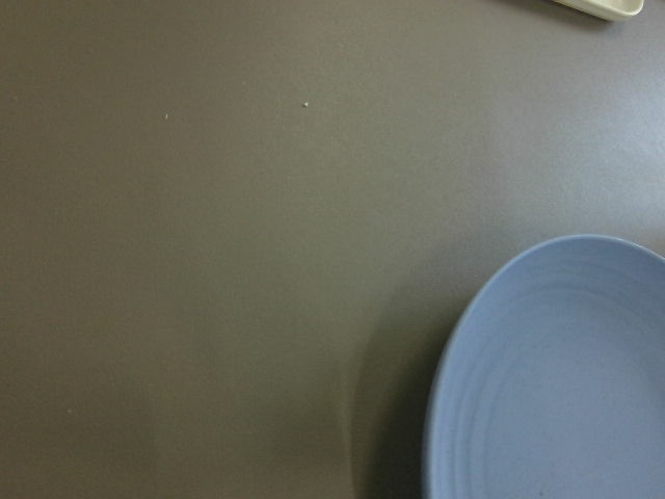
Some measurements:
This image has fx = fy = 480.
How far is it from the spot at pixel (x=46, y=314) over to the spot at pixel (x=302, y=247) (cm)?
approximately 10.2 cm
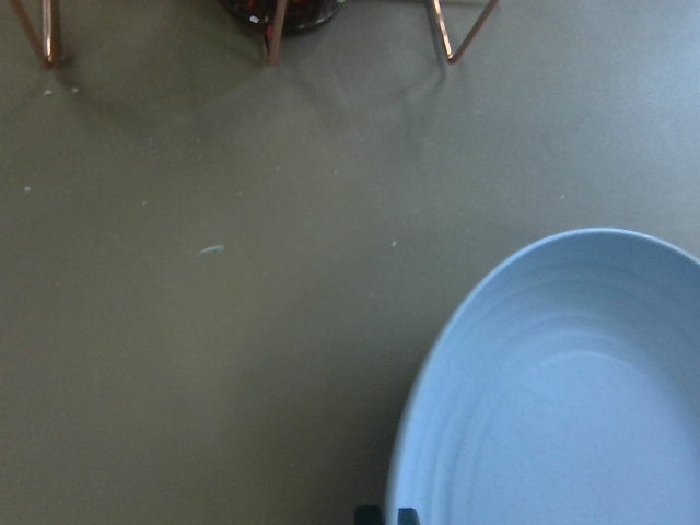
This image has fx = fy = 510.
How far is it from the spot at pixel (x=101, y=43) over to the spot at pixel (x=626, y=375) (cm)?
approximately 26.8 cm
